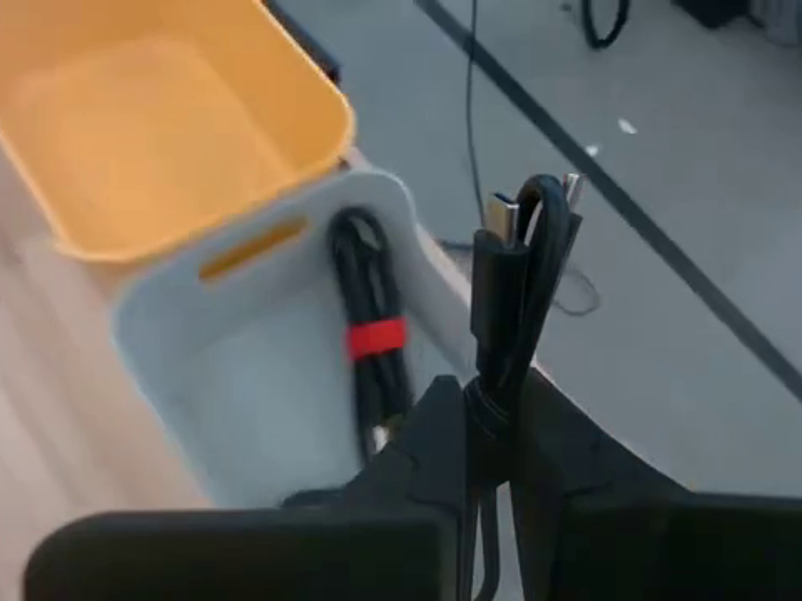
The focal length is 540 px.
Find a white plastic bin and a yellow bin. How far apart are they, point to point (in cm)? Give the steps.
White plastic bin: pixel (231, 326), depth ≈ 27.4 cm
Yellow bin: pixel (167, 114), depth ≈ 33.0 cm
Offset across the image ≈ 14.1 cm
Depth offset = 33.0 − 27.4 = 5.6 cm
Total distance = √(offset across the image² + depth offset²) = √(14.1² + 5.6²) = 15.2 cm
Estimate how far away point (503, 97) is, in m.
1.604
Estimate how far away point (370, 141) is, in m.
1.433
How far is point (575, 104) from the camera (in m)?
1.652
